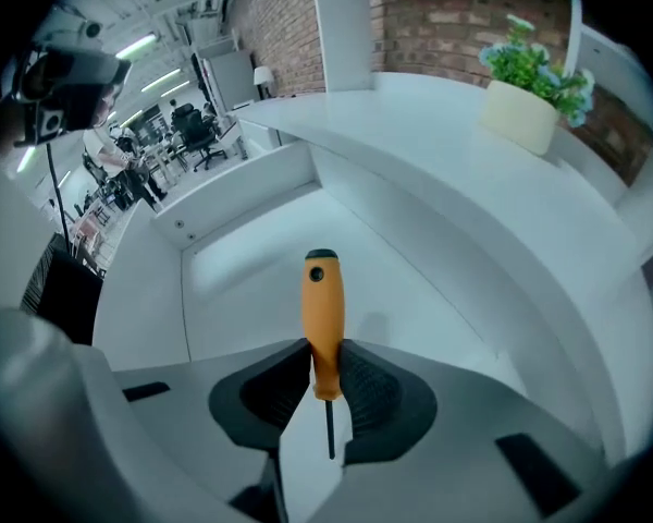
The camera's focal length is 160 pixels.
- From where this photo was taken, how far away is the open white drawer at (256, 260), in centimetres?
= 21.6
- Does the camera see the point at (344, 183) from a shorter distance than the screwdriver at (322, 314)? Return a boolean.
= false
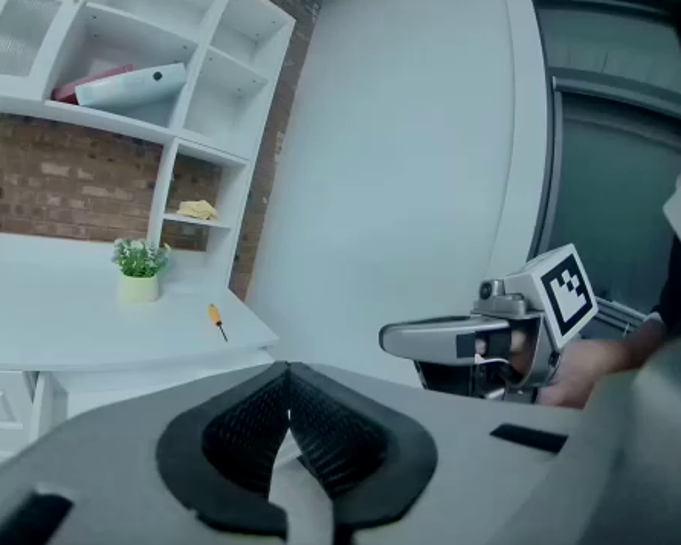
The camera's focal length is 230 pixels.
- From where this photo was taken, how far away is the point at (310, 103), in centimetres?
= 102.3
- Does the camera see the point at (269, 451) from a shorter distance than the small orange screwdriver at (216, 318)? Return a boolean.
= true
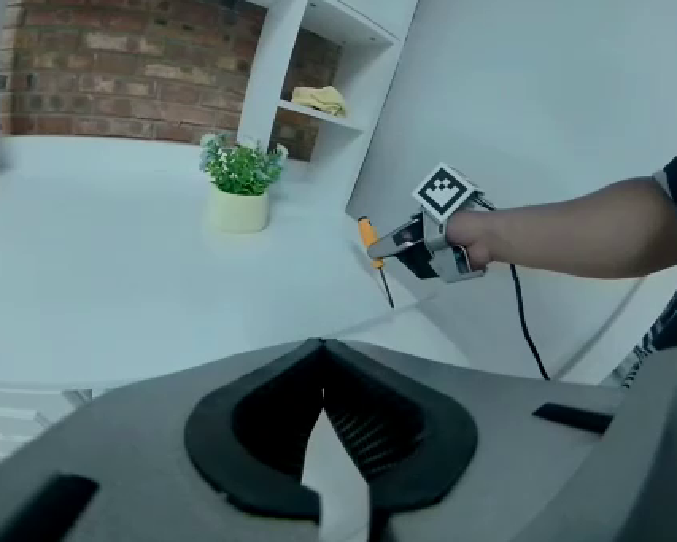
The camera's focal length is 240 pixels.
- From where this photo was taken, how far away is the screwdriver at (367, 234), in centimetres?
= 42.4
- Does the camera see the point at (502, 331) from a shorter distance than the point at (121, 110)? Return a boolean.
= false
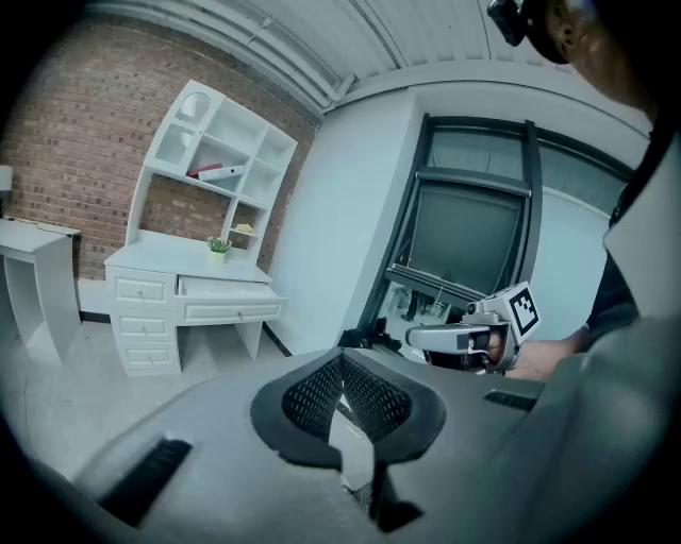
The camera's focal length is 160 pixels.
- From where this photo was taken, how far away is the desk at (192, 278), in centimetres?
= 73.1
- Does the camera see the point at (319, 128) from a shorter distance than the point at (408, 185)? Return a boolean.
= false
